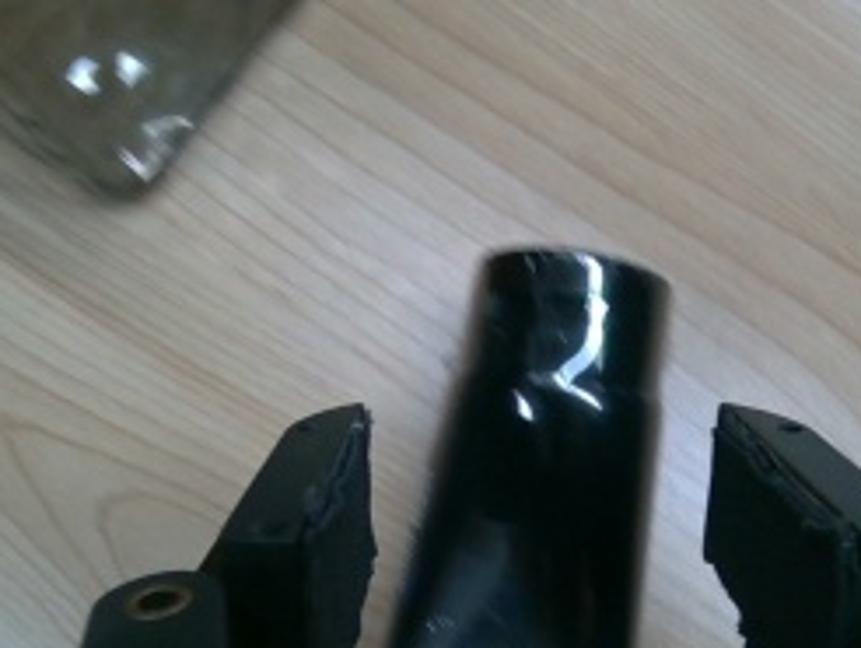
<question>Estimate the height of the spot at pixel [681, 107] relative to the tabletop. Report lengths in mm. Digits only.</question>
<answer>0</answer>
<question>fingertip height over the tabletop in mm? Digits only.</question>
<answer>49</answer>
